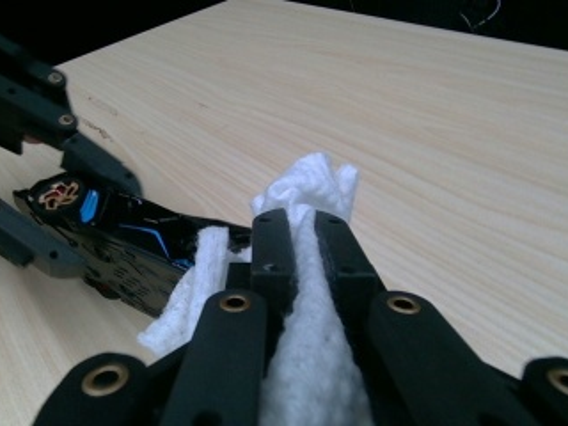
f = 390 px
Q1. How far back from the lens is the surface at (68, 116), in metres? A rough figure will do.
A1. 0.16 metres

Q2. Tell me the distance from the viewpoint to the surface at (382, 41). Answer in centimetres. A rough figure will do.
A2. 40 centimetres

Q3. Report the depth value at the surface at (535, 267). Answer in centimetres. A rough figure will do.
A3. 19 centimetres

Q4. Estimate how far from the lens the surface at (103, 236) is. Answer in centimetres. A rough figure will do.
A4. 14 centimetres

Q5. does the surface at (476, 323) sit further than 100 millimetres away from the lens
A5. yes

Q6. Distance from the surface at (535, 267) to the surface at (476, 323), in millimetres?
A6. 47 millimetres

